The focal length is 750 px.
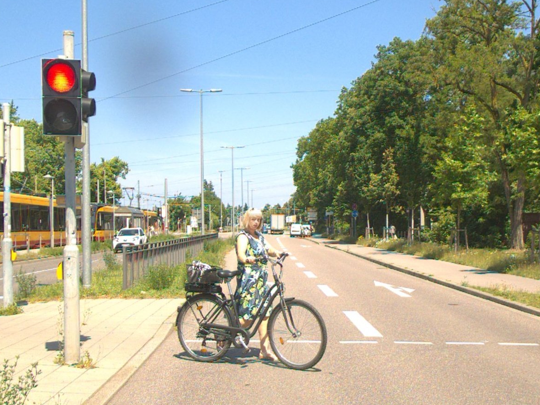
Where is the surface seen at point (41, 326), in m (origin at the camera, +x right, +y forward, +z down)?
(-3.23, 10.55, 1.67)

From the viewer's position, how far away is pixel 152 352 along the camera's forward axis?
8683 mm

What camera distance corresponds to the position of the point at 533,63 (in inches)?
1385

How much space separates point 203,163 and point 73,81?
34327 millimetres

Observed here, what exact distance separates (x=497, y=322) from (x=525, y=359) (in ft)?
10.6

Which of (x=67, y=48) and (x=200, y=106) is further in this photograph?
(x=200, y=106)

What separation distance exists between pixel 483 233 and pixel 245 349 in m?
37.1

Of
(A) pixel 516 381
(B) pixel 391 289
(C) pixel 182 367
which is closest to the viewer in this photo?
(A) pixel 516 381

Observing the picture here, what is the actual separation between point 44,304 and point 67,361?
675cm

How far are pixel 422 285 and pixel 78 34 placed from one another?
1355 centimetres

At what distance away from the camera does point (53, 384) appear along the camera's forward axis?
682 centimetres

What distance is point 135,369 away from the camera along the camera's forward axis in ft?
25.4

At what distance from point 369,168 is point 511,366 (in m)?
51.1

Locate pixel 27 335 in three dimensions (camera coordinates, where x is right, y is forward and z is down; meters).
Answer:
(-3.10, 9.57, 1.63)

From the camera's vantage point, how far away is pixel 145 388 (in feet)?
23.0

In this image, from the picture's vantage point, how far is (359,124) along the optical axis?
2370 inches

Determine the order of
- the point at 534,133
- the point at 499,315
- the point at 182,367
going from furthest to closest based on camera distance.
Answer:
the point at 534,133
the point at 499,315
the point at 182,367

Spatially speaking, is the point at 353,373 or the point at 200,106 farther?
the point at 200,106

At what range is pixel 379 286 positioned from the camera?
1872cm

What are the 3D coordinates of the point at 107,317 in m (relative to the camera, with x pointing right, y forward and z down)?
(-2.49, 11.47, 1.68)

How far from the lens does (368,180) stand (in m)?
59.2

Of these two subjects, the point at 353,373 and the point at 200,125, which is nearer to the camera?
the point at 353,373

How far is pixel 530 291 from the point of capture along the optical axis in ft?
51.8
